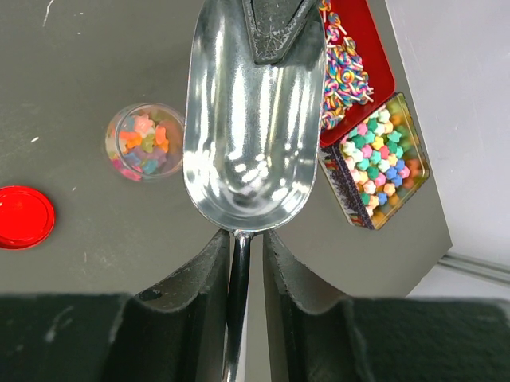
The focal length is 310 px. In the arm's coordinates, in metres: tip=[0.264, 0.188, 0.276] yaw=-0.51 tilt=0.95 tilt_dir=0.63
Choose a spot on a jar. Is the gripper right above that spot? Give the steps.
Jar: at (143, 142)
Spot straight below the gripper: (139, 201)
Offset right in the picture ≈ -0.001 m
Offset up in the picture ≈ 0.068 m
Picture right, in the arm's axes = (cos(yaw), sin(yaw)) = (cos(-0.51), sin(-0.51)) = (0.873, -0.488)
Picture up, in the arm's axes = (-sin(yaw), cos(yaw)) = (0.488, 0.873)
Move = offset right × picture right + offset up × picture up = -0.001 × (0.873, -0.488) + 0.068 × (0.488, 0.873) = (0.032, 0.060) m
Target = tip + move = (0.264, 0.188) + (0.032, 0.060) = (0.296, 0.248) m
Length of the move = √(0.032² + 0.060²) = 0.068 m
Lined up (within 0.02 m)? 0.068 ≥ 0.02, so no
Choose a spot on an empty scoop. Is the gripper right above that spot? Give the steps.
Empty scoop: at (247, 119)
Spot straight below the gripper: (139, 201)
Offset right in the picture ≈ -0.003 m
Offset up in the picture ≈ 0.053 m
Picture right, in the arm's axes = (cos(yaw), sin(yaw)) = (cos(-0.51), sin(-0.51)) = (0.873, -0.488)
Picture up, in the arm's axes = (-sin(yaw), cos(yaw)) = (0.488, 0.873)
Move = offset right × picture right + offset up × picture up = -0.003 × (0.873, -0.488) + 0.053 × (0.488, 0.873) = (0.023, 0.048) m
Target = tip + move = (0.264, 0.188) + (0.023, 0.048) = (0.287, 0.236) m
Length of the move = √(0.023² + 0.048²) = 0.053 m
Lined up (within 0.02 m)? 0.053 ≥ 0.02, so no
